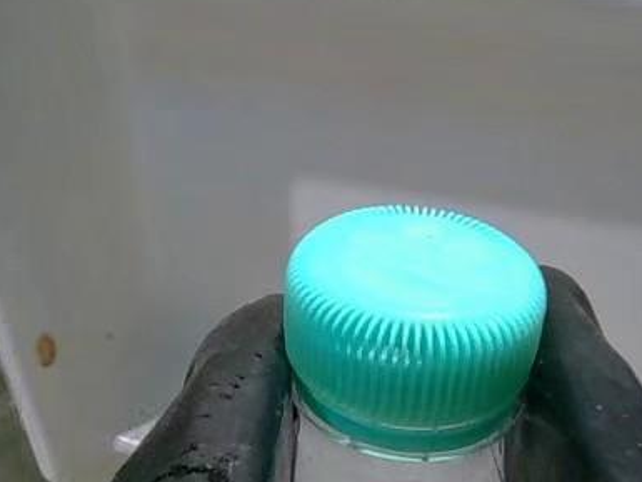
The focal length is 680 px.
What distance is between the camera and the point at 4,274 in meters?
0.23

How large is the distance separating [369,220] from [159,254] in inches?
8.19

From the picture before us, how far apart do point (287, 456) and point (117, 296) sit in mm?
226

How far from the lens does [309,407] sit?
75 millimetres

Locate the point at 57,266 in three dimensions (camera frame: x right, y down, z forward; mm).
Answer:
(-99, 10, 255)

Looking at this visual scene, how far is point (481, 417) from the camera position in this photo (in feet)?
0.23

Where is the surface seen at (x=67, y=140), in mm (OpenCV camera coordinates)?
(-91, -35, 244)

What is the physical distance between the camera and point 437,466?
76mm

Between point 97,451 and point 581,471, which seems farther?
point 97,451

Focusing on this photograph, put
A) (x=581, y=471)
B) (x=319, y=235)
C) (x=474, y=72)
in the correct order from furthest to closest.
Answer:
1. (x=474, y=72)
2. (x=319, y=235)
3. (x=581, y=471)

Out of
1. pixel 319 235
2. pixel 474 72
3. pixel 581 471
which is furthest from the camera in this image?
pixel 474 72

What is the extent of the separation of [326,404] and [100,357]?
225 millimetres

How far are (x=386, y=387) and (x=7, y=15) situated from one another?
18.7cm

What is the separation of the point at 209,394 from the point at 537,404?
3.5cm

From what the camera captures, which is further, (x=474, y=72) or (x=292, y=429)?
(x=474, y=72)

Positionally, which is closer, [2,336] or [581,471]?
[581,471]

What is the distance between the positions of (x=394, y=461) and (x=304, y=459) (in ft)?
0.04

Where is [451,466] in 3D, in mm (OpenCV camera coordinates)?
(15, 26, 76)

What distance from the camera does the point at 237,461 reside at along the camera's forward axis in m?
0.06

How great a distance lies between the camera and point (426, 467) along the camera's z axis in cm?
7.6

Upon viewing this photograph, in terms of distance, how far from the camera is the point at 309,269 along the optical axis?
0.08 metres

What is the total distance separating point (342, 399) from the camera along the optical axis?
71 mm

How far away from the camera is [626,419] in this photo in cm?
6.2
